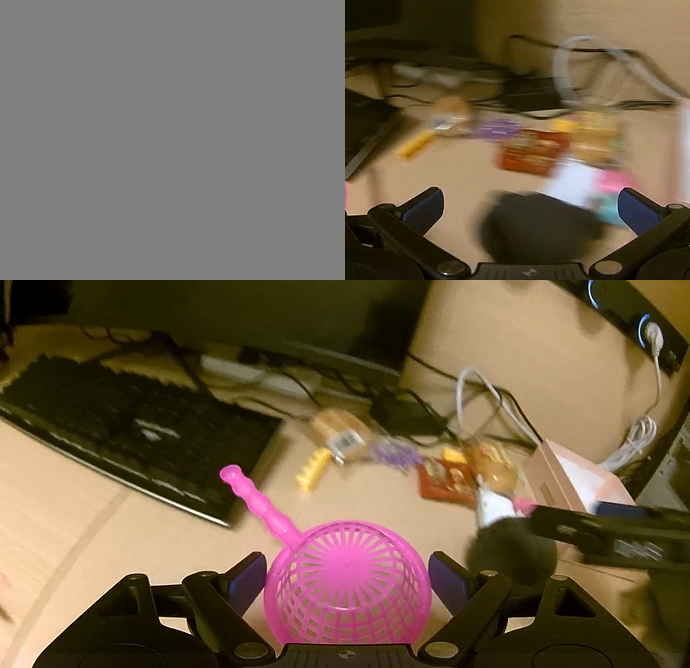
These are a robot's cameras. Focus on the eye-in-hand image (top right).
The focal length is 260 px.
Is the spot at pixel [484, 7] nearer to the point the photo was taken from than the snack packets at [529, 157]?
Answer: No
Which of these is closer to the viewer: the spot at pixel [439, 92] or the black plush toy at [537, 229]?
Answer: The black plush toy at [537, 229]
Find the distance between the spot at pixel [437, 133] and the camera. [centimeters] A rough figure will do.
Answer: 39 cm
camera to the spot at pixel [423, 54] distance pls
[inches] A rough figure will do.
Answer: 13 in
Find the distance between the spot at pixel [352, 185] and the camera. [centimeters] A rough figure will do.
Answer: 31 cm
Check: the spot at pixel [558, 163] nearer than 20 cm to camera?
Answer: No
